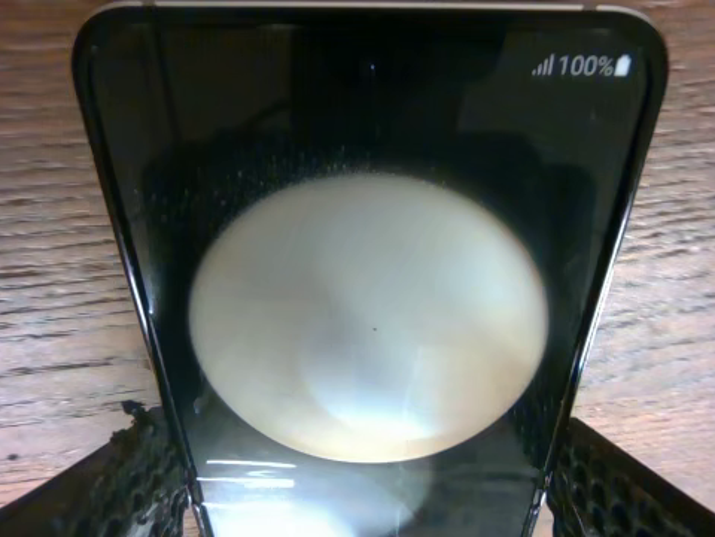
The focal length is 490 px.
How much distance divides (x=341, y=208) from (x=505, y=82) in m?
0.027

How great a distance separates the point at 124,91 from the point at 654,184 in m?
0.083

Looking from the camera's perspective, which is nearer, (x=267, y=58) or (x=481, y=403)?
(x=267, y=58)

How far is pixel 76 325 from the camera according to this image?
0.086m

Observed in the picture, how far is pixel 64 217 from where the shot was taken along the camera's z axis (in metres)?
0.076

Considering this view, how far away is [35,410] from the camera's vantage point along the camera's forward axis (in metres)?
0.094

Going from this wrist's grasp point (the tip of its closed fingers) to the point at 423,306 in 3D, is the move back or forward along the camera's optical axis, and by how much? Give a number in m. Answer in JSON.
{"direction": "back", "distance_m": 0.022}

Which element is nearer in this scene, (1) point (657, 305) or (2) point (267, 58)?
(2) point (267, 58)

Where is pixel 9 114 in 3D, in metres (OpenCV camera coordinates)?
(-0.048, -0.021, 0.068)

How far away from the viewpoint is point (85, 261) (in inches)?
3.14

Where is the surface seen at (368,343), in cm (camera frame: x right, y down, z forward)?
(0.2, 1.2, 7.6)

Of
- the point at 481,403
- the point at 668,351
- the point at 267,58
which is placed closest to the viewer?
the point at 267,58

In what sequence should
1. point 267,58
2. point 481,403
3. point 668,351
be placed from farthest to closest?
1. point 668,351
2. point 481,403
3. point 267,58

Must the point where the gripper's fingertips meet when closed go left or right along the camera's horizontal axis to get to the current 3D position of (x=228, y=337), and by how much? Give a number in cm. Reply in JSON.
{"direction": "left", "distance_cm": 2.3}

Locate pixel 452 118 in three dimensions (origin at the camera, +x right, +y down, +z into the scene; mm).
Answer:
(12, -20, 63)

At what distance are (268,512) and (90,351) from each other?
0.152 feet

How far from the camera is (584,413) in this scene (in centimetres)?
10.9

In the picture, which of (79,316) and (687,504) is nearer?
(687,504)

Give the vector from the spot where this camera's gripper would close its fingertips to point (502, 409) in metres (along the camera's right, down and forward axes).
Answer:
(0.022, -0.009, -0.012)

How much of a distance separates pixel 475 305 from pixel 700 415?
8.4cm

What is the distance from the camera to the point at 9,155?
70mm

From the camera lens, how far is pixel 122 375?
0.302ft

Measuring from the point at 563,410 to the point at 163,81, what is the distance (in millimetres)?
82

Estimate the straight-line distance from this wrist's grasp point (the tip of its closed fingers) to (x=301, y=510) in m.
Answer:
0.020

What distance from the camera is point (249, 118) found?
0.063 metres

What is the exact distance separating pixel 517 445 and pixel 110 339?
7.6 cm

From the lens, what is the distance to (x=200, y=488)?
0.096 meters
